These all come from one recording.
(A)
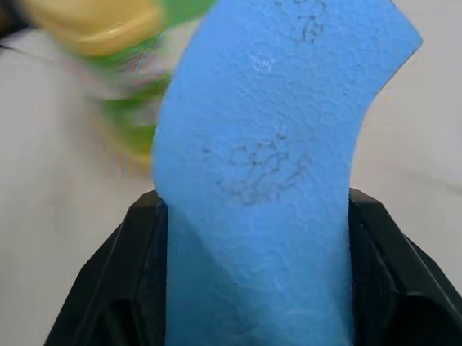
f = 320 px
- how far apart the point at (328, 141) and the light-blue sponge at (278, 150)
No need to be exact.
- 12 mm
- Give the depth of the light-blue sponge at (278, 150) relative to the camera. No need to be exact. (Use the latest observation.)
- 77 mm
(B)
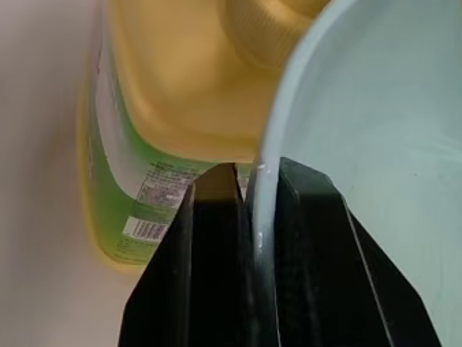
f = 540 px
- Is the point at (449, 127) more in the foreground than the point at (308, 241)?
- No
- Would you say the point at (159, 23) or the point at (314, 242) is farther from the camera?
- The point at (159, 23)
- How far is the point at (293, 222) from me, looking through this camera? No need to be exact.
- 73 mm
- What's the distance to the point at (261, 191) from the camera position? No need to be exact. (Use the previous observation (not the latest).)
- 75 mm
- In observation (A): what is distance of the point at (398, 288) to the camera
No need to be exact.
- 60 mm
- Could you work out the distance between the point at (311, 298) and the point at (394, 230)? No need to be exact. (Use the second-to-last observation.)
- 24 mm
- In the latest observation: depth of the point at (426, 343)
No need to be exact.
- 62 mm
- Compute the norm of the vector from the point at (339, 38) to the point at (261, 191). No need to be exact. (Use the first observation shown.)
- 45 mm
